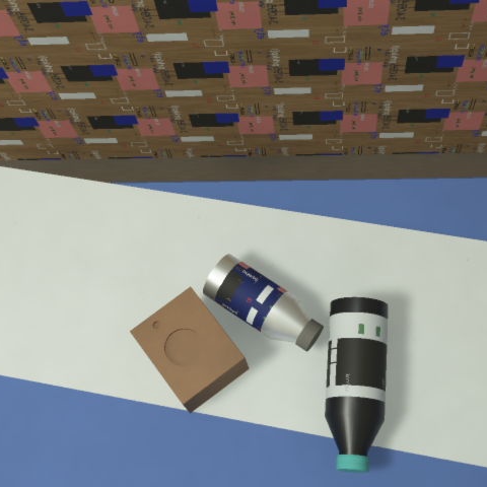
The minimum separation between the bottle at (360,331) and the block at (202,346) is 3 inches.
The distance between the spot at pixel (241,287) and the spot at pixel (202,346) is 3 inches.
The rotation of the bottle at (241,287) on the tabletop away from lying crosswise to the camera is 35°.
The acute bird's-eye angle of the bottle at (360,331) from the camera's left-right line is 86°.
